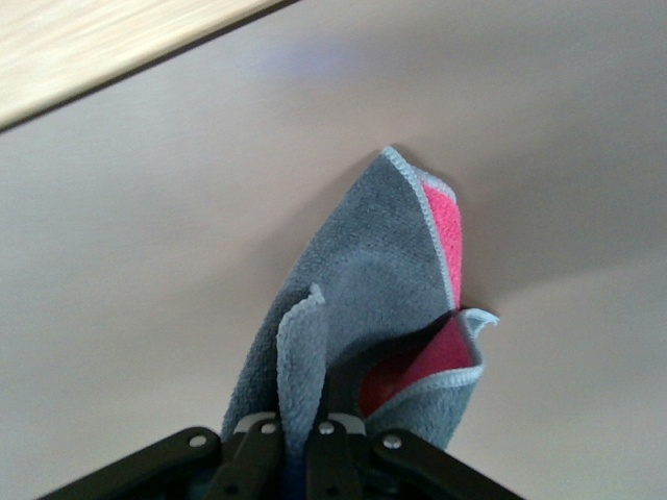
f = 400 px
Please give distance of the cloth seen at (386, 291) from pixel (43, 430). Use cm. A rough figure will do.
About 27 centimetres
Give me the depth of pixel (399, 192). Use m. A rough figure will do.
About 0.18 metres
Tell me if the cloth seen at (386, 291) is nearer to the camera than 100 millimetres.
Nope
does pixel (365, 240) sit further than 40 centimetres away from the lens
Nope
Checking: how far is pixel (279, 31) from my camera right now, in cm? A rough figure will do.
About 17 centimetres
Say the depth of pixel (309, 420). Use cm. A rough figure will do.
About 12 centimetres
